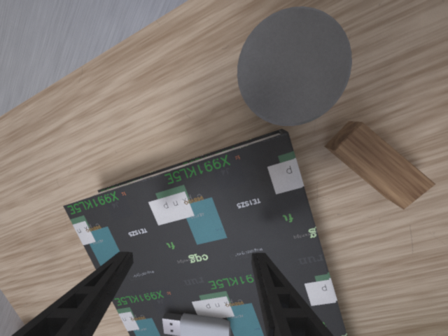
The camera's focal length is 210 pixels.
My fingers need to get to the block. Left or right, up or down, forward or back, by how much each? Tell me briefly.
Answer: Looks like 9.3 centimeters to the right, 3.5 centimeters up and 2.4 centimeters forward.
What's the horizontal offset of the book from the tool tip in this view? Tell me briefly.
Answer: Roughly 0.6 centimeters to the right for the book.
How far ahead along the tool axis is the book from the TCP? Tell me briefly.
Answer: Something like 2.6 centimeters.
